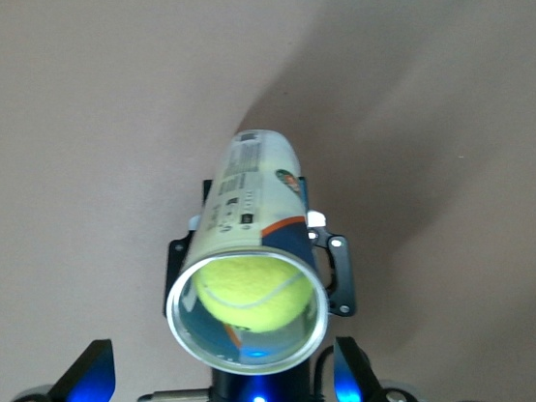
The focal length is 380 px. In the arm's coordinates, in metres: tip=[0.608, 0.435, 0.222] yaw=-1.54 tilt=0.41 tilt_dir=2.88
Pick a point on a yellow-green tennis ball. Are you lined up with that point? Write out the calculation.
Yellow-green tennis ball: at (253, 293)
Going straight down, the gripper lands at: (231, 312)
Offset right in the image ~ 0.011 m
Offset up in the image ~ 0.013 m
Image right, in the arm's axes = (cos(yaw), sin(yaw)) = (cos(-1.54), sin(-1.54)) = (0.031, -1.000)
Image up, in the arm's axes = (-sin(yaw), cos(yaw)) = (1.000, 0.031)
Move = offset right * image right + offset up * image up = 0.011 * (0.031, -1.000) + 0.013 * (1.000, 0.031) = (0.013, -0.011) m
Goal = tip + move = (0.608, 0.435) + (0.013, -0.011) = (0.621, 0.424) m
Length of the move = sqrt(0.013**2 + (-0.011)**2) = 0.017 m
Lined up (within 0.02 m)? 0.017 < 0.02, so yes
